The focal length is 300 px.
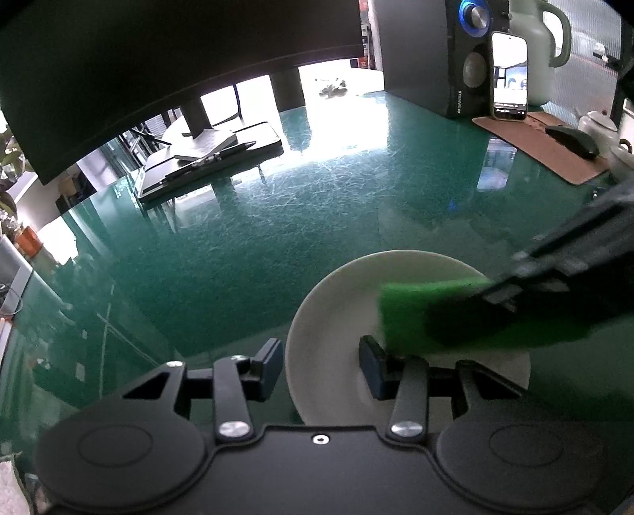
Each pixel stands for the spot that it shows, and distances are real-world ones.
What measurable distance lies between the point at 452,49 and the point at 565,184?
10.03 inches

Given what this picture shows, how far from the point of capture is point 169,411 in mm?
63

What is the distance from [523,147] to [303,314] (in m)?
0.409

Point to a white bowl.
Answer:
[337, 317]

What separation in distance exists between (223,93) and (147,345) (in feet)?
3.114

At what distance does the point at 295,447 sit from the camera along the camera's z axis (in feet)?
0.187

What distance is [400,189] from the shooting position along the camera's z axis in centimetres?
28.9

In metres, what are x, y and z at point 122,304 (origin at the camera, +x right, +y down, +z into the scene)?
(-0.202, 0.031, 0.246)

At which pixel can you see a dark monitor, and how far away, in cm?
[138, 79], 27.6 cm

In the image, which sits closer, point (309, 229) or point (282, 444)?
point (282, 444)

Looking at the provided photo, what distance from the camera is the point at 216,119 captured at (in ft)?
2.280

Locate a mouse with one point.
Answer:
(572, 138)

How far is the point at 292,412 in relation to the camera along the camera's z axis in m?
0.163

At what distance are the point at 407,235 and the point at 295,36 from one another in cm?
32.1

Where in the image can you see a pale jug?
(534,47)

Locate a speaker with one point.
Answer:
(471, 59)

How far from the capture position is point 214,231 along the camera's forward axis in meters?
0.290

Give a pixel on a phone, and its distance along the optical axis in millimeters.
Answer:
[508,75], 332 millimeters

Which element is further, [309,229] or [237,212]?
[237,212]

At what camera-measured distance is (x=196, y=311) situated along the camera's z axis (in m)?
0.226

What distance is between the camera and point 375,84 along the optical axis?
71.7cm

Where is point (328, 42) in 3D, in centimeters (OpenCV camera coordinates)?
(0.8, -33.1, 32.5)
